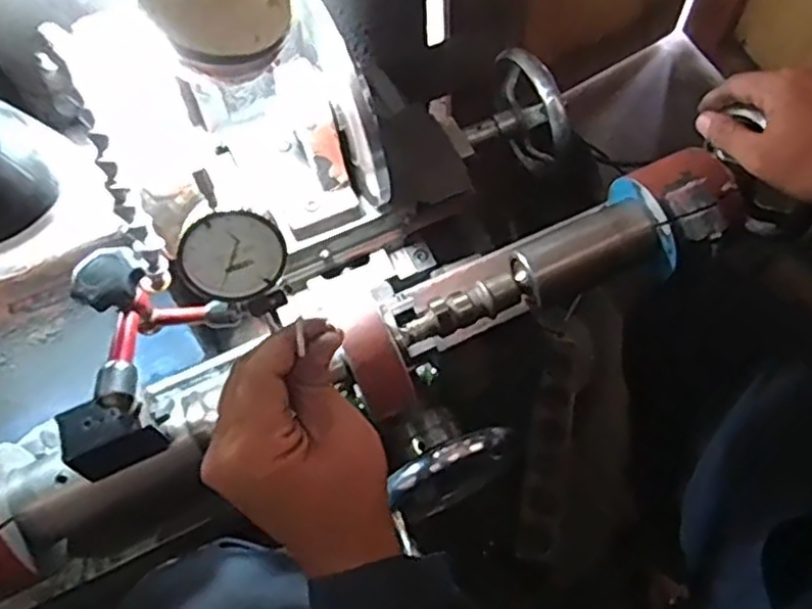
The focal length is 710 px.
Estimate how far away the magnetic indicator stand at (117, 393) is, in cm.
39.5
